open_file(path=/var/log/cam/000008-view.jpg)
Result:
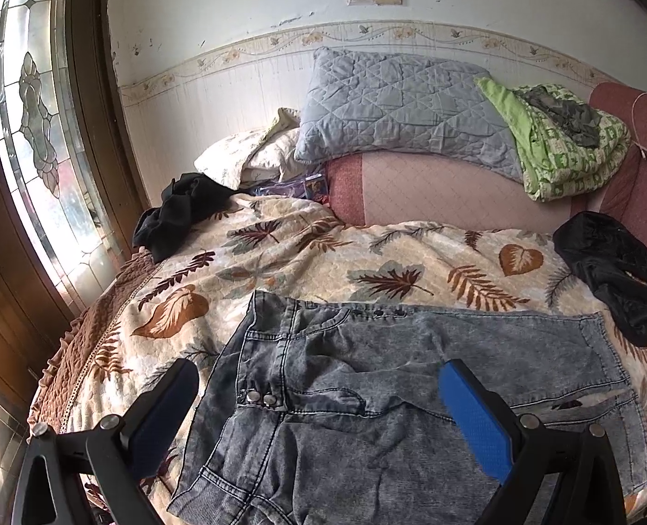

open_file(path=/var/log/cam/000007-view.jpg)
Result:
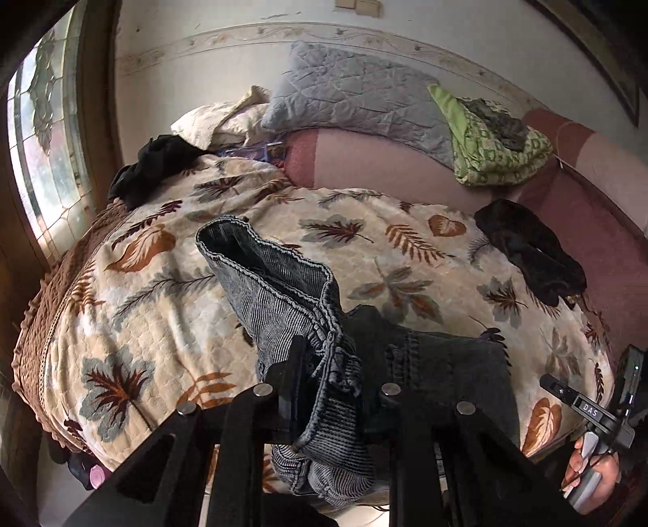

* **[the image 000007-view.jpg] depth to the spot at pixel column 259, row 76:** 70.5 centimeters
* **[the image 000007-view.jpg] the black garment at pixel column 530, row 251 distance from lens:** 49.0 centimeters
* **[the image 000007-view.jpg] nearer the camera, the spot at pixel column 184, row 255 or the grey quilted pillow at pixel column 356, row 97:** the spot at pixel column 184, row 255
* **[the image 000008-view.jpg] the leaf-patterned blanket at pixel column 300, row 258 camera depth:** 57.8 centimeters
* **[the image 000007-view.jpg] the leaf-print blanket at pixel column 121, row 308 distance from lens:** 29.6 centimeters
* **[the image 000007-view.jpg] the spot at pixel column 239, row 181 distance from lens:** 61.3 centimeters
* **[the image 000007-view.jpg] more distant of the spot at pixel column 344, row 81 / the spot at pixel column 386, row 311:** the spot at pixel column 344, row 81
